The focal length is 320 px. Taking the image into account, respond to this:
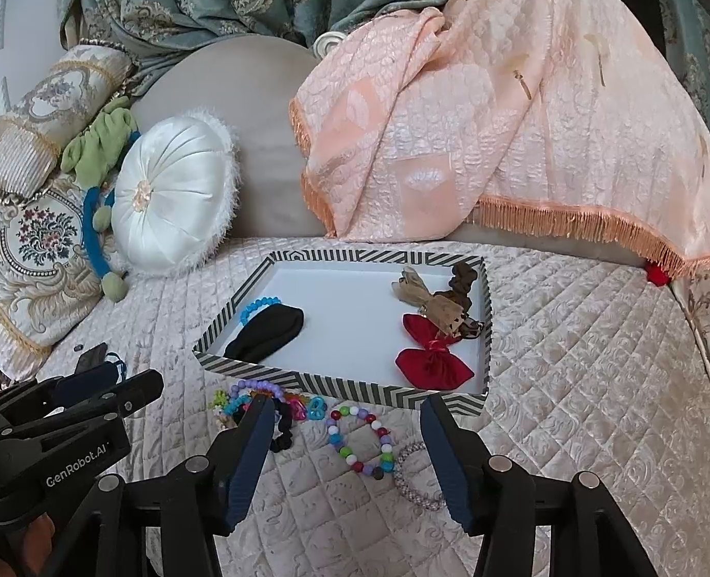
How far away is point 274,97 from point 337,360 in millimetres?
527

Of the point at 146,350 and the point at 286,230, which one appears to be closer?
the point at 146,350

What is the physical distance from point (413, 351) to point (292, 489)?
167 mm

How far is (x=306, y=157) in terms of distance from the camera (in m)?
0.56

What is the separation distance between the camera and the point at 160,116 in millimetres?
646

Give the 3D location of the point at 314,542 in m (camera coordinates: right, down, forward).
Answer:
(-0.029, 0.192, 0.183)

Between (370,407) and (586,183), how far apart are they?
447mm

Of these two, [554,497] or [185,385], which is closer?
[554,497]

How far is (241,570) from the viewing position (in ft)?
0.54

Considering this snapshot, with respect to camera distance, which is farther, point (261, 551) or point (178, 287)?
point (178, 287)

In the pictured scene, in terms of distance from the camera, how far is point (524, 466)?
0.21 metres

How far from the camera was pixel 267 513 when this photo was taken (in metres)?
0.21

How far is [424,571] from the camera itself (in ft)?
0.51

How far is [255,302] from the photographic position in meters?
0.45

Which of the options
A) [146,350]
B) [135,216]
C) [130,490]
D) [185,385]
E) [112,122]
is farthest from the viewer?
[112,122]

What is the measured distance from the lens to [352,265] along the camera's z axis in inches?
18.75

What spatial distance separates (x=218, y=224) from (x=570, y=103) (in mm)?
646

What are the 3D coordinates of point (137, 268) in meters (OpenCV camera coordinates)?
(-0.496, -0.058, 0.603)

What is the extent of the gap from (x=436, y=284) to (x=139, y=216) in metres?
0.61

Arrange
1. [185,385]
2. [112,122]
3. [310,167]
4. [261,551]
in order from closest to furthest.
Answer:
1. [261,551]
2. [185,385]
3. [310,167]
4. [112,122]

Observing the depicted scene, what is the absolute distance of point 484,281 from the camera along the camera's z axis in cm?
38.5

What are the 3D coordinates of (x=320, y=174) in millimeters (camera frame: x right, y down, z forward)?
(-59, -201, 530)

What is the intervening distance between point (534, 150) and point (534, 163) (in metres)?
0.02
